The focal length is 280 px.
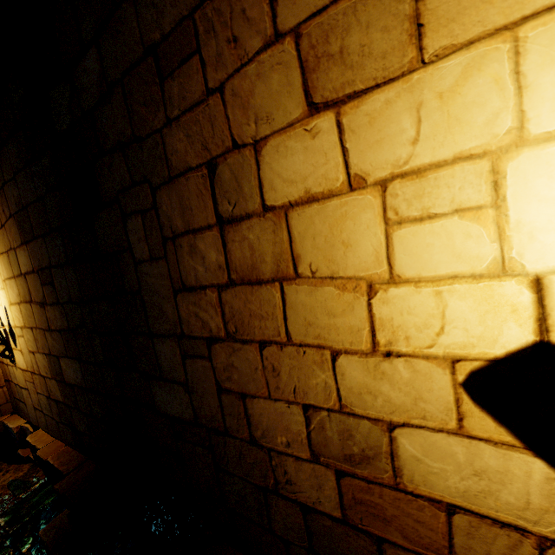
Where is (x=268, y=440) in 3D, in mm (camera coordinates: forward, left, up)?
(1652, 54, -973)

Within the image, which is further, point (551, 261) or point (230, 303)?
point (230, 303)

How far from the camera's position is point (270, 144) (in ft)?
4.15

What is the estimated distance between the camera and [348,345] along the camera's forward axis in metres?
1.25

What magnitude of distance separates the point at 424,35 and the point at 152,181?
1.55 m

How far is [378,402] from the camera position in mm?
1227

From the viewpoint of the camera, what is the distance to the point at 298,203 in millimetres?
1246

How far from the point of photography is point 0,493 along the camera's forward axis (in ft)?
12.8

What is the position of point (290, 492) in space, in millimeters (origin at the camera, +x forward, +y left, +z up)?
(1646, -80, -1278)

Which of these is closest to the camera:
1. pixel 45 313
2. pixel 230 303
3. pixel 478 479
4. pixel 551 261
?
pixel 551 261

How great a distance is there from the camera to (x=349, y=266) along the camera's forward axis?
3.87ft

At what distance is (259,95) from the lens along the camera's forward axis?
1.25 meters

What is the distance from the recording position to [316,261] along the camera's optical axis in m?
1.25

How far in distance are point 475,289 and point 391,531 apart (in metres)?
1.24

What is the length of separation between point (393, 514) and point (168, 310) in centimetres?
170

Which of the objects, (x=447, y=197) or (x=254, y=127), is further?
(x=254, y=127)

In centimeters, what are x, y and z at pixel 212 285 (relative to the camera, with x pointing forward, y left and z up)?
(165, 39, -5)

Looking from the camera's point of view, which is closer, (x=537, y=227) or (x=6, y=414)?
(x=537, y=227)

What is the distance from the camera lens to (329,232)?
3.92 feet

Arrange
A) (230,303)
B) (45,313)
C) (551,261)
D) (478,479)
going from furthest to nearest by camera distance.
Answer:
(45,313), (230,303), (478,479), (551,261)

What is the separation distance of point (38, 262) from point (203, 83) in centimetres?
286

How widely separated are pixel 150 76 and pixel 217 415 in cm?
213

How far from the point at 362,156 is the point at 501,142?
43 centimetres
